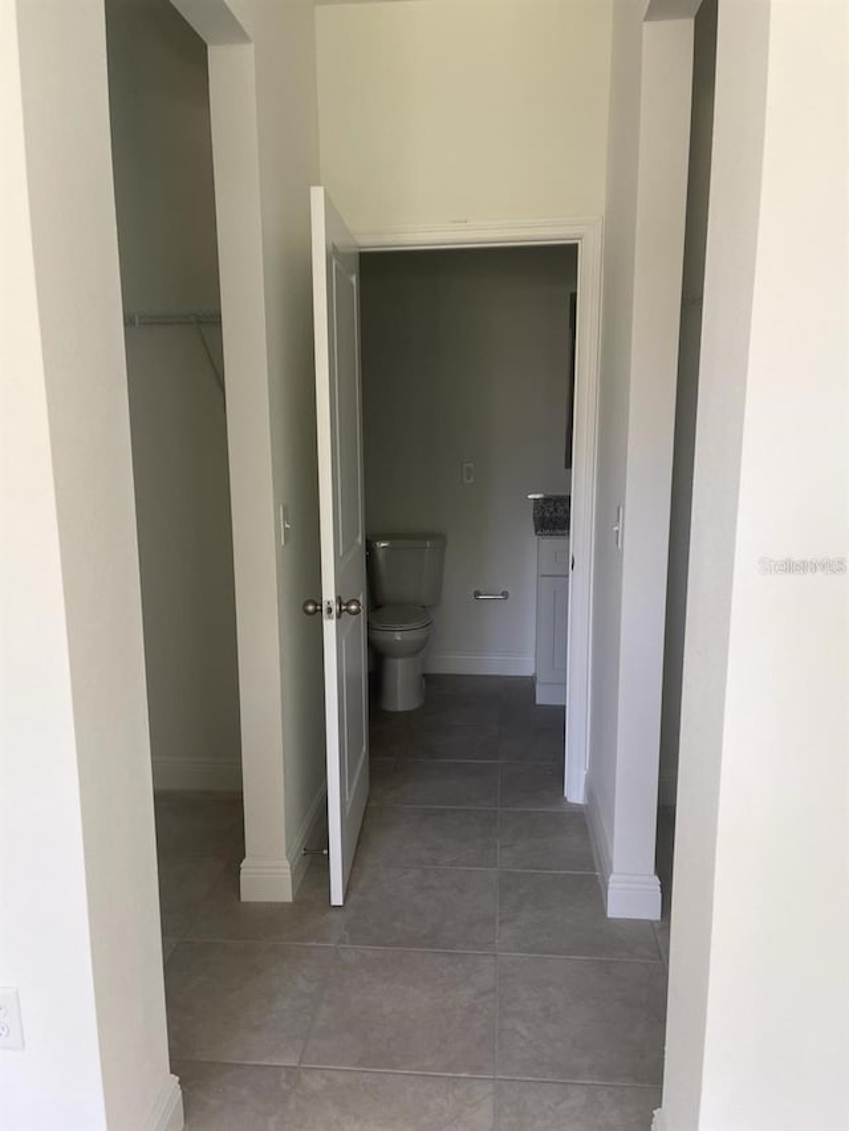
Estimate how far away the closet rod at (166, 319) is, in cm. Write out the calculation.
Endpoints: (123, 320), (221, 320)
Physical size ≈ 32.8 cm
Apparent size = 221 - 123 = 98 px
Focal length ≈ 820 px
Distance from the camera = focal length * physical size / apparent size = 820 * 32.8 / 98 = 274.4 cm
